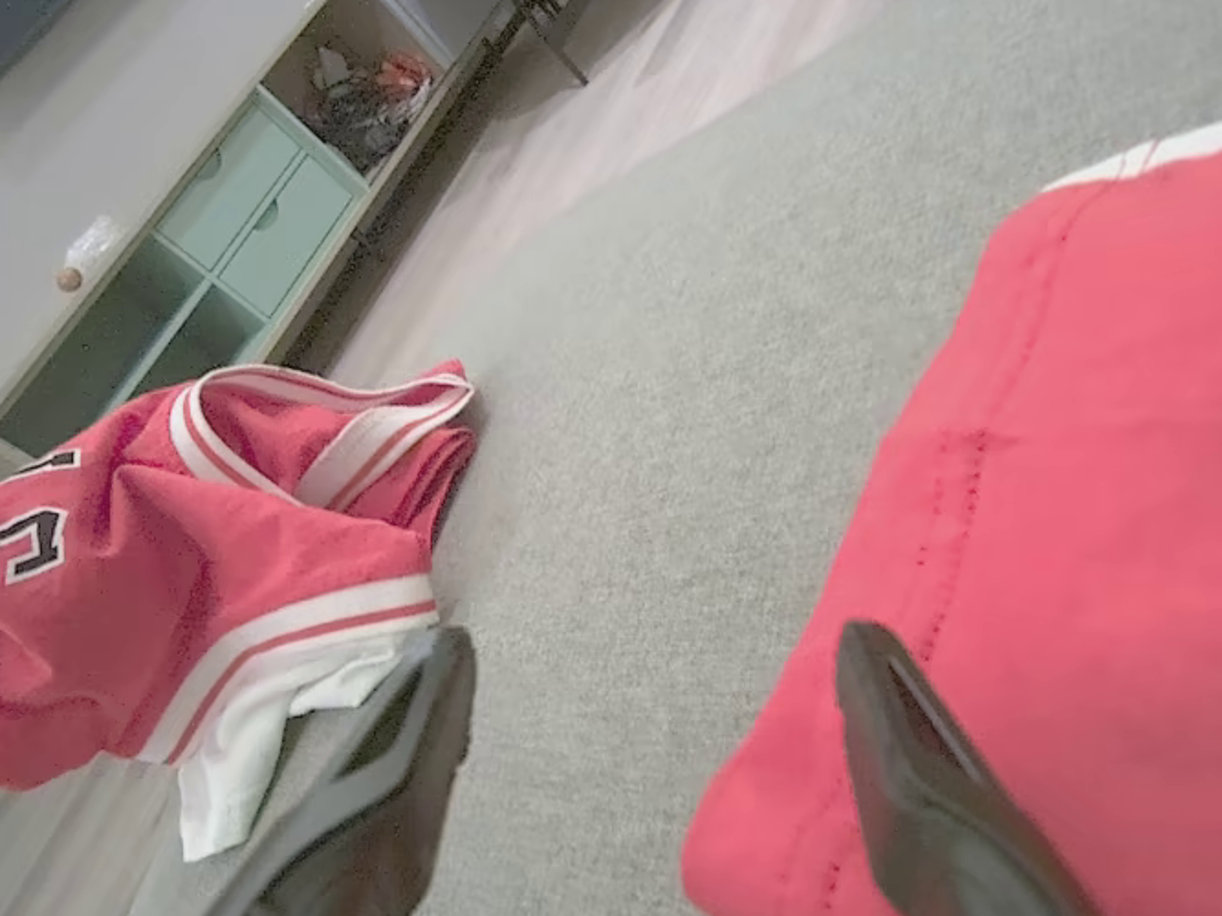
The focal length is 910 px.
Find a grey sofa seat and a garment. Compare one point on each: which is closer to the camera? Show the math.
Grey sofa seat: pixel (698, 332), depth ≈ 27.6 cm
Garment: pixel (185, 567), depth ≈ 32.0 cm
Compare the depths: 27.6 < 32.0
Closer to the camera: grey sofa seat
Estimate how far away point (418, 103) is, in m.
2.42
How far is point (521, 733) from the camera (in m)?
0.23
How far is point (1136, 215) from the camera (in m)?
0.12
